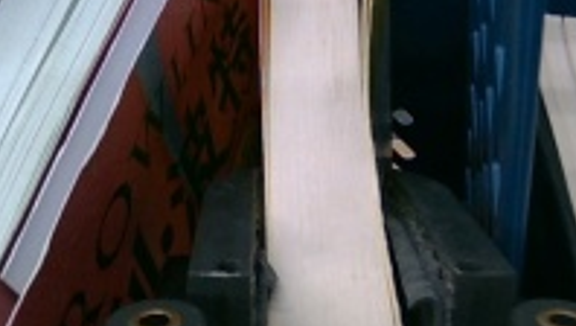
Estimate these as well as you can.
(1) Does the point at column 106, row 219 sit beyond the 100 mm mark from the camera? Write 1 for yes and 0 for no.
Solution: 0
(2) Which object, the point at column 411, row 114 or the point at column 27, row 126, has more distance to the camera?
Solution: the point at column 411, row 114
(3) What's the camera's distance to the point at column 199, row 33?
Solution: about 99 mm
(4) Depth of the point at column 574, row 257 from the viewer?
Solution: about 90 mm
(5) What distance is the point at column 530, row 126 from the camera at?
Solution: about 76 mm
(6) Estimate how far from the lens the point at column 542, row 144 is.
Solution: about 103 mm
